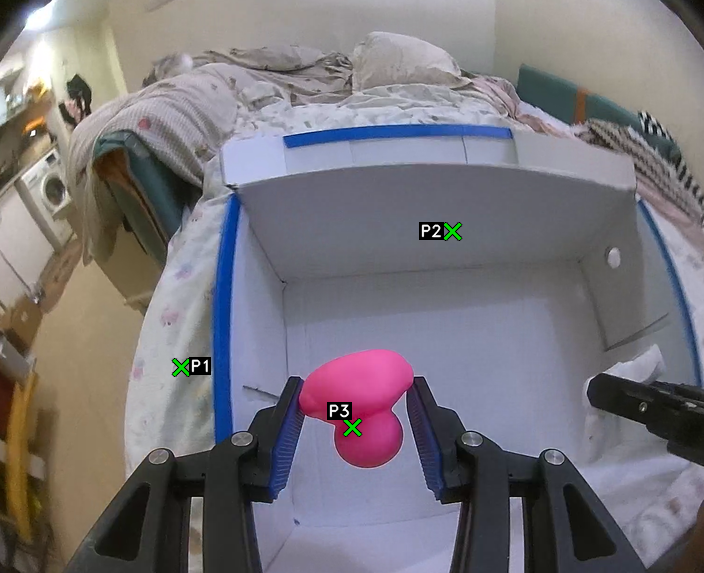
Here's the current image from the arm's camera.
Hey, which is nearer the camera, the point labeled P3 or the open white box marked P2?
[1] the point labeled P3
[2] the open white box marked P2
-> [1]
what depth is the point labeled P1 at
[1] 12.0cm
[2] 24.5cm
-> [2]
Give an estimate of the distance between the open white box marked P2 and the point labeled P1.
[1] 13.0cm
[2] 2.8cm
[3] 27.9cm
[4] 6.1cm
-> [3]
